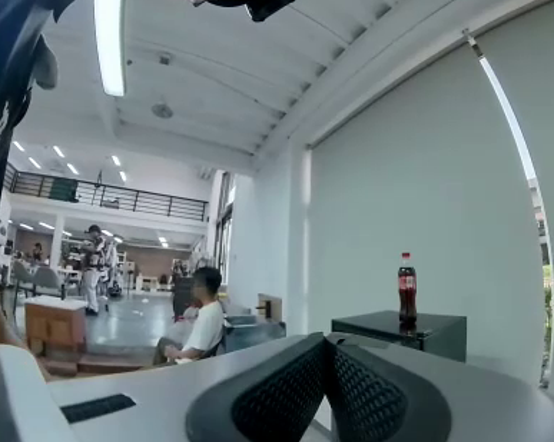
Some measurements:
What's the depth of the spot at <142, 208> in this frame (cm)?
About 545.2cm.

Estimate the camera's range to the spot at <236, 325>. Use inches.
About 65.0in.

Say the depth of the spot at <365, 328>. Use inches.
About 22.7in.

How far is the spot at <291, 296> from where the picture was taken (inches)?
About 72.1in.

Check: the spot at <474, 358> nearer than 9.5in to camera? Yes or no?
No.

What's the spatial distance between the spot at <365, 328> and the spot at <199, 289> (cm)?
About 140.5cm.

